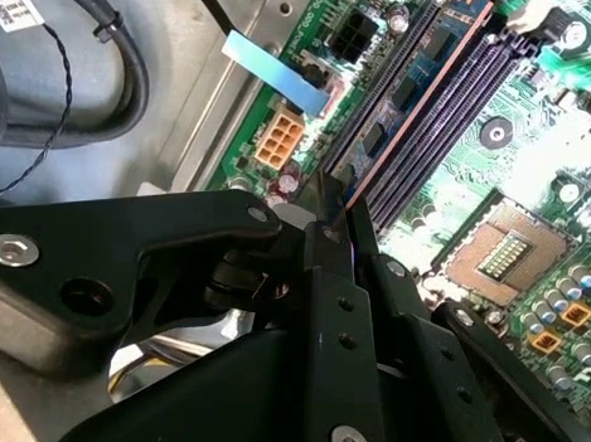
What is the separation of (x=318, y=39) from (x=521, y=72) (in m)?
0.070

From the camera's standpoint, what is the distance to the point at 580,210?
193 mm

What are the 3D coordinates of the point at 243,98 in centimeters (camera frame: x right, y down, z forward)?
(-1.9, -4.5, 18.2)

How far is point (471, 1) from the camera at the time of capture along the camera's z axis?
143mm

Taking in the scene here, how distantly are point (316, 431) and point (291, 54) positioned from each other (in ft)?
0.433

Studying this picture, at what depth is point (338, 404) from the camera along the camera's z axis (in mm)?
67

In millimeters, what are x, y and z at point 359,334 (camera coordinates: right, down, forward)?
(11, 19, 85)

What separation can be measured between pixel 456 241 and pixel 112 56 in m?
0.149

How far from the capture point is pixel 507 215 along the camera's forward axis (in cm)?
19.2

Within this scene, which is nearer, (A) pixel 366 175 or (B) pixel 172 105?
(A) pixel 366 175

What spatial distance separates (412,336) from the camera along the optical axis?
0.093 meters

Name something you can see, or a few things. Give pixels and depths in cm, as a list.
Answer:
- ram [421,77]: 16.3 cm

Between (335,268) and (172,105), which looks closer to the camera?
(335,268)

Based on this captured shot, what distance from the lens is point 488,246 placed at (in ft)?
0.652

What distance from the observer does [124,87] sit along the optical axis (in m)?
0.184

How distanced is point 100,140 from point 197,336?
0.102m

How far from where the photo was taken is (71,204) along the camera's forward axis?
3.30 inches

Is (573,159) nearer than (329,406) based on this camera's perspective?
No
